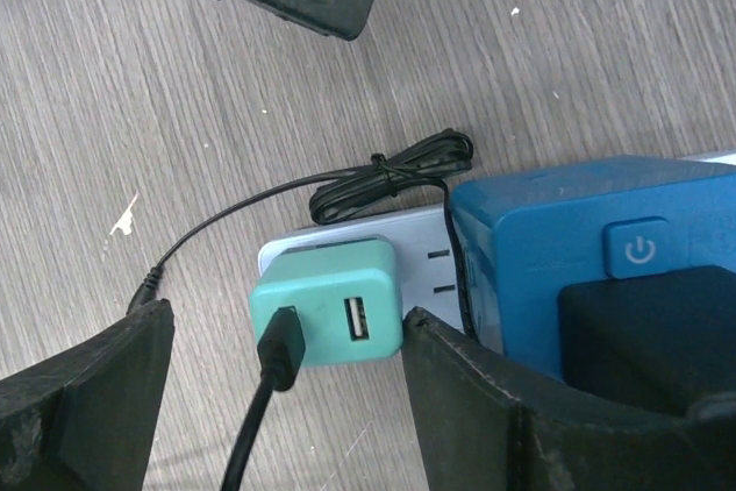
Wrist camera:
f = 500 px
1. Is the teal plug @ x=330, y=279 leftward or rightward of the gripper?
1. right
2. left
1
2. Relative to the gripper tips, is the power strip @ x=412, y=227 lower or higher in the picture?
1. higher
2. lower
1
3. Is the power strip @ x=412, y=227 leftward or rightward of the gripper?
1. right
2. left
1
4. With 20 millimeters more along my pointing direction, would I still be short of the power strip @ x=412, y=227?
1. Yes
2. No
1
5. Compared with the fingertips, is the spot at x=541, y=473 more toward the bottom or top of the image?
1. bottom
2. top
1
